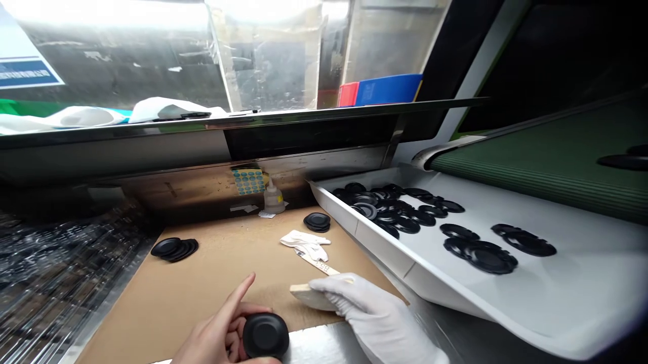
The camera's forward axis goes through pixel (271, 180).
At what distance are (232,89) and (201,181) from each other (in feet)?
1.062

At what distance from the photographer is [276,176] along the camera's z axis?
0.522m

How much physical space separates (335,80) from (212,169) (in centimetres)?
44.1

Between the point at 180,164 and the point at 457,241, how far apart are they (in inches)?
27.93

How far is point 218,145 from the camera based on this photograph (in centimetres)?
45.9

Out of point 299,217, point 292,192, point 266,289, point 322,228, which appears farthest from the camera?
point 292,192

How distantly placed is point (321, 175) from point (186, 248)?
0.495 m

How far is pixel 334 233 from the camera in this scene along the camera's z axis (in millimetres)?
411

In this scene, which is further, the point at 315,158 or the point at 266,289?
the point at 315,158

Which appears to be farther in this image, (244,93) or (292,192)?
(292,192)

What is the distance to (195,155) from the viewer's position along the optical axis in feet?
1.476

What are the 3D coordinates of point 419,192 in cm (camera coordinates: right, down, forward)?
(51.1, 5.4, 55.0)

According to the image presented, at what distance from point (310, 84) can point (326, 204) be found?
417 millimetres

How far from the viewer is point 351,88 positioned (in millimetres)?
338

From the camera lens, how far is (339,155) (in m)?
0.523

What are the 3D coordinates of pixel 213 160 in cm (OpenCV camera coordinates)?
(-17.3, -7.8, 47.4)

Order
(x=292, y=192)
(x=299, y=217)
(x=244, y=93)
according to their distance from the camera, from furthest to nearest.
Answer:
(x=292, y=192) > (x=299, y=217) > (x=244, y=93)

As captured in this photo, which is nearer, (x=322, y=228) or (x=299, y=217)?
(x=322, y=228)

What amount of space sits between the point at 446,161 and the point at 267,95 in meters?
0.514

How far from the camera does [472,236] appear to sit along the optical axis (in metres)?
0.361

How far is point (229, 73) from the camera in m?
0.336

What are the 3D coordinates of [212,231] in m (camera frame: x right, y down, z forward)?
(-0.172, 0.197, 0.464)

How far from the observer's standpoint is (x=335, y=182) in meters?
0.584
